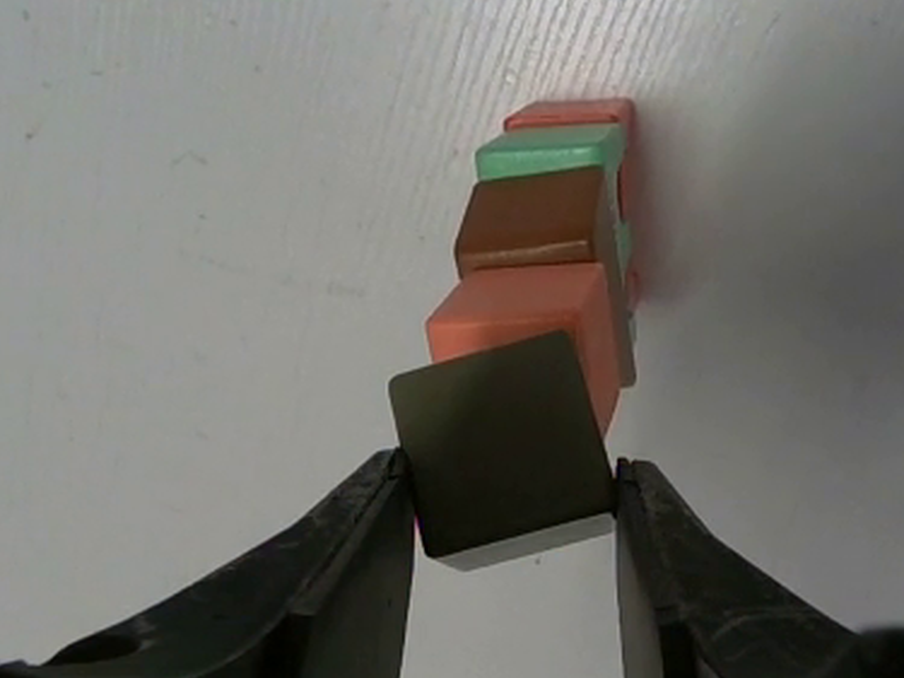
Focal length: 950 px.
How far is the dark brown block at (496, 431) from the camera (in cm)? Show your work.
Physical size ~ 3.1 cm
Endpoints: (475, 352), (529, 550)
Size in the image = sqrt((529 - 475)**2 + (550 - 352)**2) = 205 px
Distance from the camera = focal length * physical size / size in the image = 950 * 3.1 / 205 = 14.4 cm
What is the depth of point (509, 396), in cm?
14.2
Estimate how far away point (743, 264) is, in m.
0.272
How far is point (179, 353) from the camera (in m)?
0.322
